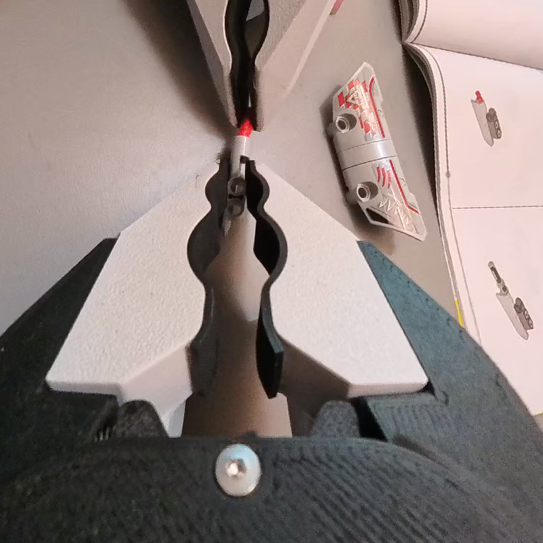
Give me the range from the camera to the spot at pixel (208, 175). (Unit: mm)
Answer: The spot at pixel (208, 175) has a depth from the camera of 115 millimeters.
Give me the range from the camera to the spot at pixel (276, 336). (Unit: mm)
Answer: The spot at pixel (276, 336) has a depth from the camera of 75 millimeters.
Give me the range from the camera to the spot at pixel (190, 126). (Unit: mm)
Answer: The spot at pixel (190, 126) has a depth from the camera of 146 millimeters.
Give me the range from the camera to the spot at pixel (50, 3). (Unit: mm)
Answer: The spot at pixel (50, 3) has a depth from the camera of 123 millimeters.
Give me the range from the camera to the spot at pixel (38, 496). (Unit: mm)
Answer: The spot at pixel (38, 496) has a depth from the camera of 51 millimeters.
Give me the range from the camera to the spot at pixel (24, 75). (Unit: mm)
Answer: The spot at pixel (24, 75) has a depth from the camera of 119 millimeters.
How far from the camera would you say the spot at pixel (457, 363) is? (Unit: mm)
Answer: Measured from the camera, the spot at pixel (457, 363) is 74 millimeters away.
